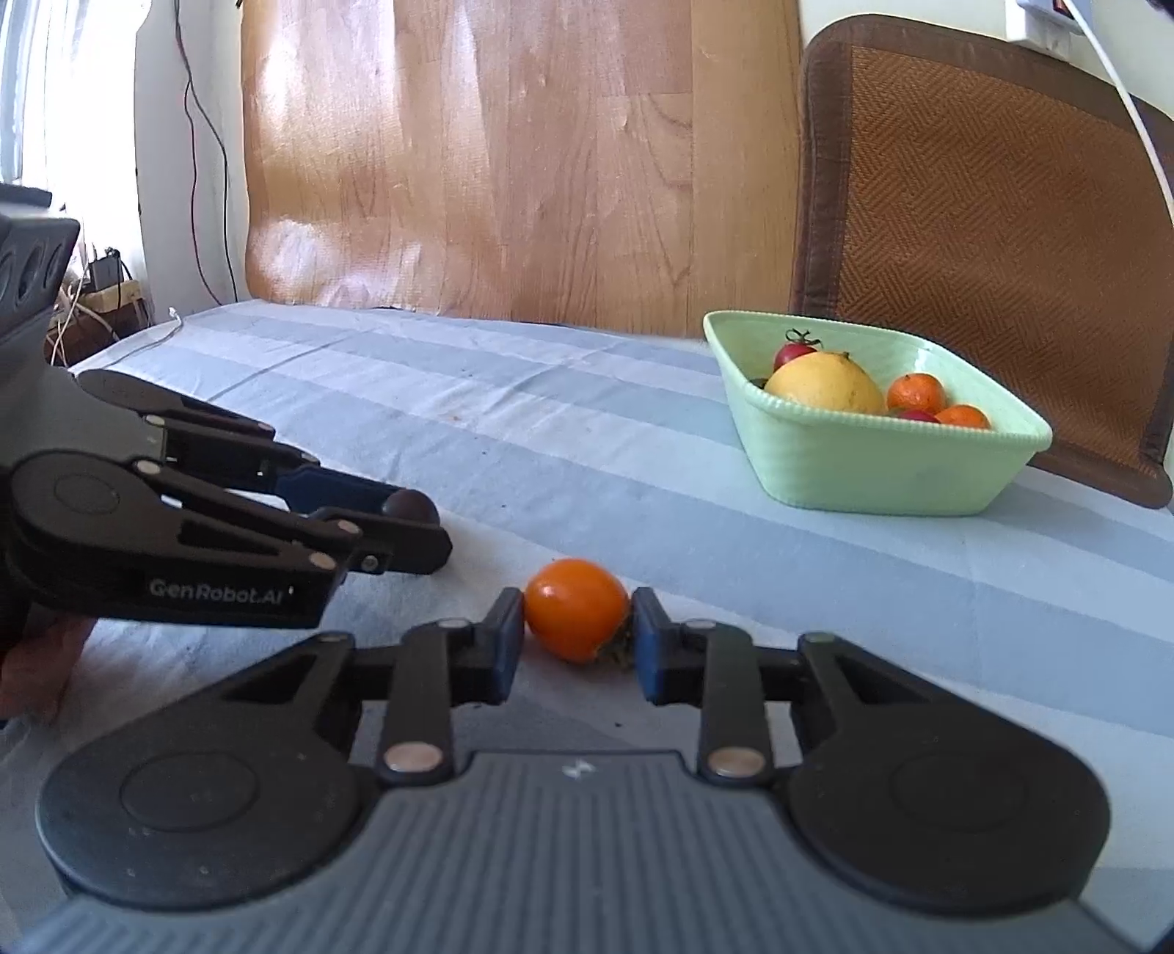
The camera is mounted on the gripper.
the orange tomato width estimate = 2.6 centimetres
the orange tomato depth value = 13.3 centimetres
